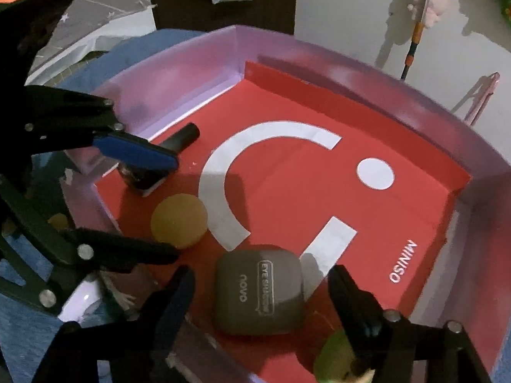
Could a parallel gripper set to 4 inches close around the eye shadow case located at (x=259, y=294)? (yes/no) Yes.
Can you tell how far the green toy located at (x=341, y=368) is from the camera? 3.3 inches from the camera.
